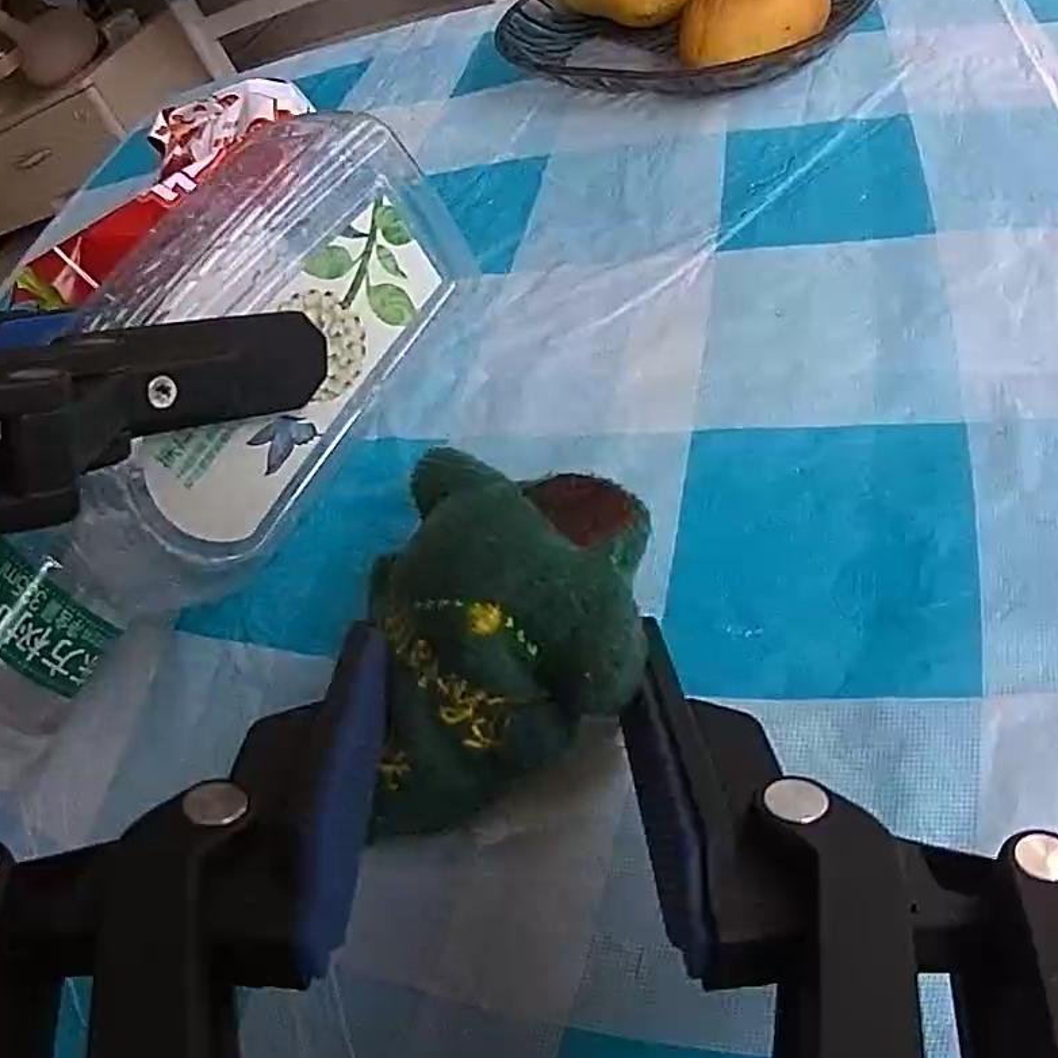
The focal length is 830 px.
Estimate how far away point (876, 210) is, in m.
0.186
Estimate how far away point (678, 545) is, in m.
0.149
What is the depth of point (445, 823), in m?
0.122
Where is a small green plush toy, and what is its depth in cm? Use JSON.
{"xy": [506, 620], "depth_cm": 11.5}
